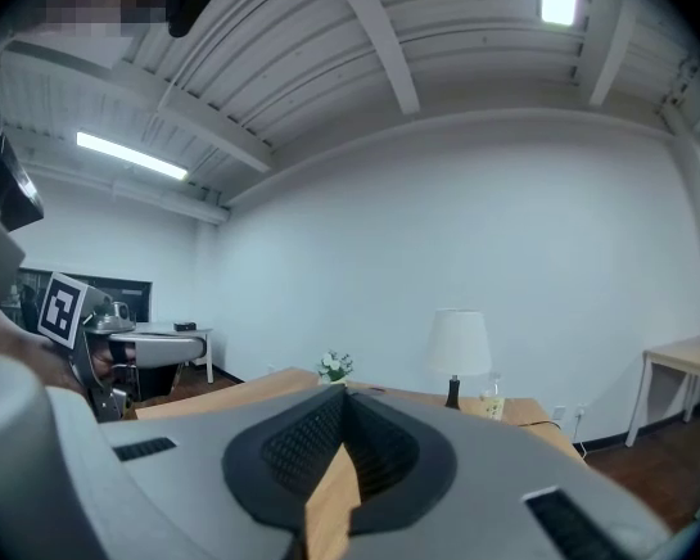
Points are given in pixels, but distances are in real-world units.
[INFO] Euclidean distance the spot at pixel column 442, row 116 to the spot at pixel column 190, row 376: 415 cm
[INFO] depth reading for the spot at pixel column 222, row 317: 249 cm
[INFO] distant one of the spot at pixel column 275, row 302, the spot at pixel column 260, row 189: the spot at pixel column 260, row 189
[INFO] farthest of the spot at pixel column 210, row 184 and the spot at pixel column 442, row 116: the spot at pixel column 210, row 184
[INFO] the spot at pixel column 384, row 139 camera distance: 156 cm
